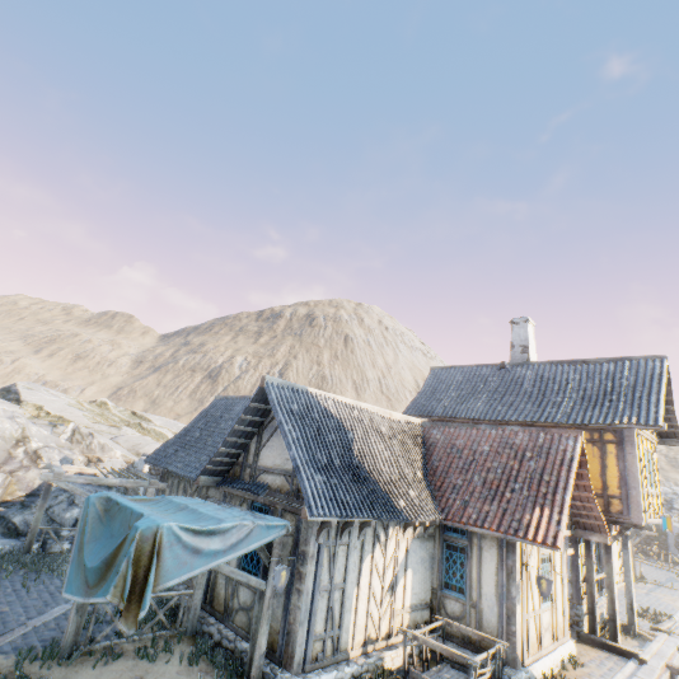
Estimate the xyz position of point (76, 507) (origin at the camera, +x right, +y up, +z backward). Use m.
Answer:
(-10.71, -6.88, -16.63)

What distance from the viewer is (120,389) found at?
77.6 meters

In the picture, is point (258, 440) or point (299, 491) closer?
point (299, 491)

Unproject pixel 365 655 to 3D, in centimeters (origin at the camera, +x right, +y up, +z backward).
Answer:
(59, -738, -997)

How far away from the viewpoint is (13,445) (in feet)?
59.4

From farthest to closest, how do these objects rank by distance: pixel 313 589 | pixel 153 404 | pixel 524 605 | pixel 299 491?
pixel 153 404
pixel 524 605
pixel 299 491
pixel 313 589

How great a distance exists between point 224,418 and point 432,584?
9.12m

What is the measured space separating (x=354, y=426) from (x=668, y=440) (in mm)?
13736

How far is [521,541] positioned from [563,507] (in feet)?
4.55

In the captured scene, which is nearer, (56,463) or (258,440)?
(258,440)

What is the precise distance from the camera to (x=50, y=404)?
27.6 m

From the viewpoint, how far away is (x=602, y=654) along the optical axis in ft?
44.6

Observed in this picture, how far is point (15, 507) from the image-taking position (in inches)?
617

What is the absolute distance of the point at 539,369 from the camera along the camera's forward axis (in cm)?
1884

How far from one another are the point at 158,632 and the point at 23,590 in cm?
459

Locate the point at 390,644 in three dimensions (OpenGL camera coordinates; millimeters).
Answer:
(1269, -7652, -10724)

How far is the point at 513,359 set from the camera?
20.3 m

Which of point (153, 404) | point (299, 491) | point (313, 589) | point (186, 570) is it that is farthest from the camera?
point (153, 404)

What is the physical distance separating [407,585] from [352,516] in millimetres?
3644

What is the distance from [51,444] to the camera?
19691mm

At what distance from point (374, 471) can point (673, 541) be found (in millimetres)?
40809

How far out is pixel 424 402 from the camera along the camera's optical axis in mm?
20550

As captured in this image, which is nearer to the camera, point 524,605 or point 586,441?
point 524,605
